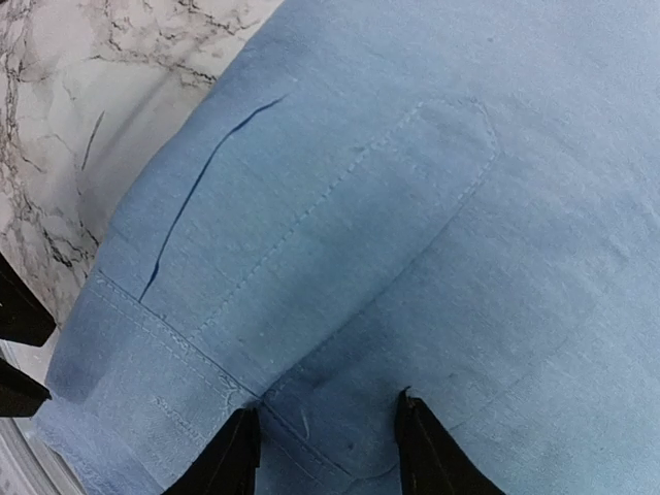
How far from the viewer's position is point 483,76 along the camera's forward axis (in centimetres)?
9.9

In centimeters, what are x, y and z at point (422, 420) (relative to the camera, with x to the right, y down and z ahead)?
(2.6, 4.5, 8.1)

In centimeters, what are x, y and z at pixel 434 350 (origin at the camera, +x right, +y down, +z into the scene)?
(3.2, 2.9, 9.4)

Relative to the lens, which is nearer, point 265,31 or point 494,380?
point 494,380

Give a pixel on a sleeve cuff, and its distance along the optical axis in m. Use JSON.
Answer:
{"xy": [155, 382], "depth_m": 0.109}

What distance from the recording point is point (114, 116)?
0.13 meters

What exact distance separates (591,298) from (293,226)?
0.309 feet

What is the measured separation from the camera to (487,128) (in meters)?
0.10

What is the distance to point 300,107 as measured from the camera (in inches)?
4.27

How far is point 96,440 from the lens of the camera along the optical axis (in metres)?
0.11

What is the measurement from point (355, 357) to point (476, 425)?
0.04 meters

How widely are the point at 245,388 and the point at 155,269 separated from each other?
51 millimetres

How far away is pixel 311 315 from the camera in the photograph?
0.10 meters

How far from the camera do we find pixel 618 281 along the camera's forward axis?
0.274 ft

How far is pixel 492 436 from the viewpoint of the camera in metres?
0.09

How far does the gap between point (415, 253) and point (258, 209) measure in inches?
1.91
